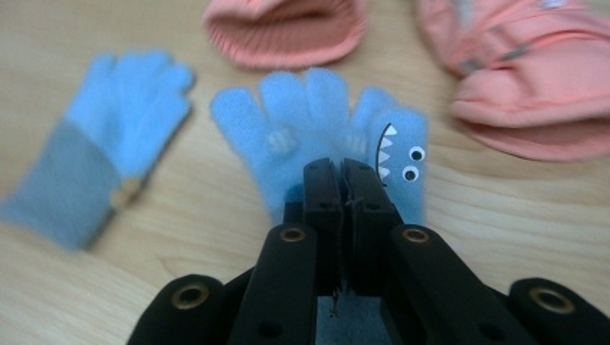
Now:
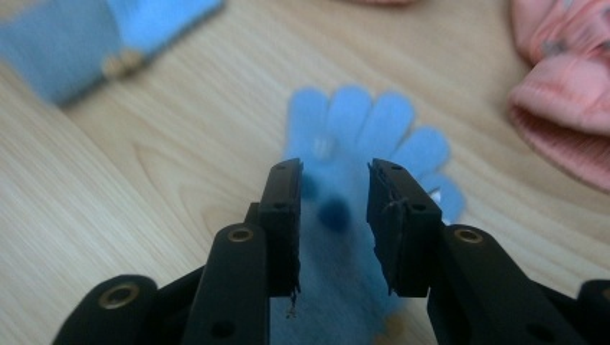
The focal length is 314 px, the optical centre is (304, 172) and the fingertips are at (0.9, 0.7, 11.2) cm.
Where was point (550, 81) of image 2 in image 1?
[474, 95]
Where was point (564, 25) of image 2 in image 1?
[467, 44]
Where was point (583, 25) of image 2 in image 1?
[480, 43]
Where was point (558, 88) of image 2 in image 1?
[483, 99]
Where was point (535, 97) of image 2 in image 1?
[468, 109]
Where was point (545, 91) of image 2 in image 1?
[474, 103]
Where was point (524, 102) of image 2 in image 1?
[462, 115]
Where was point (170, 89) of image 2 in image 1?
[173, 199]
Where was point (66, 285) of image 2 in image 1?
out of view
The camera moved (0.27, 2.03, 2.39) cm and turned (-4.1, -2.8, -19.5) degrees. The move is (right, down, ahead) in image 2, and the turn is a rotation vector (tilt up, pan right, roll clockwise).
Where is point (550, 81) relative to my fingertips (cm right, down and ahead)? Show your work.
In image 1: (474, 95)
Lens distortion: small
Corrected for the turn = (474, 95) rotated by (4.1, 2.8, 19.5) degrees = (517, 136)
Shift in y = 136 - 81 = 55 px
Pixels from centre = 136 - 172 = -36 px
Depth = (focal length * move down - pixels from centre * move ahead) / shift = (314 * 2.03 - (-36) * 2.39) / 55 = (637.42 - (-86.04)) / 55 = 723.46 / 55 = 13.2 cm
Right of the camera = (x - centre x) * depth / focal length = (550 - 304) * 13.2 / 314 = 10.3 cm
Down from the camera = (y - centre y) * depth / focal length = (81 - 172) * 13.2 / 314 = -3.8 cm
From the fingertips = (right, down, depth) - fingertips = (10.3, -3.8, 13.2) - (0.9, 0.7, 11.2) = (9.4, -4.5, 2.0) cm
Between the fingers? no
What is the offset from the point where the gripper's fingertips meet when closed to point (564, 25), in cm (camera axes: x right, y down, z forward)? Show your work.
In image 1: (467, 44)
Lens distortion: small
Corrected for the turn = (467, 44) rotated by (4.1, 2.8, 19.5) degrees = (531, 82)
Shift in y = 82 - 25 = 57 px
Pixels from centre = 82 - 172 = -90 px
Depth = (focal length * move down - pixels from centre * move ahead) / shift = (314 * 2.03 - (-90) * 2.39) / 57 = (637.42 - (-215.1)) / 57 = 852.52 / 57 = 15.0 cm
Right of the camera: about 12.6 cm
Down from the camera: about -7.1 cm
From the fingertips = (right, down, depth) - fingertips = (12.6, -7.1, 15.0) - (0.9, 0.7, 11.2) = (11.7, -7.8, 3.8) cm
Between the fingers? no
